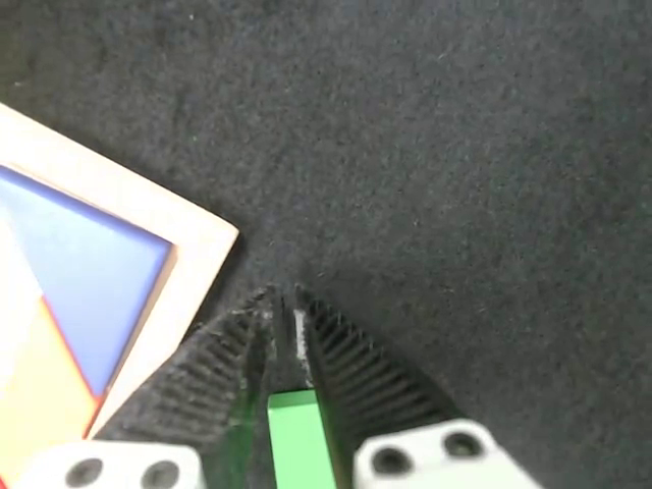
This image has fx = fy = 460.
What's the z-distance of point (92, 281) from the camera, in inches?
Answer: It's 4.9 inches away.
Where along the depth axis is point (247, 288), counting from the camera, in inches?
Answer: It's roughly 5.3 inches from the lens.
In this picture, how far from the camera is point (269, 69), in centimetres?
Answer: 11.9 centimetres or so.
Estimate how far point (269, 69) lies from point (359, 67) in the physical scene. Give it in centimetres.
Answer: Around 2.3 centimetres, point to point.
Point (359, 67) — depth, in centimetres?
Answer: Looks like 12.0 centimetres.
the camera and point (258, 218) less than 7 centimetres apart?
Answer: no
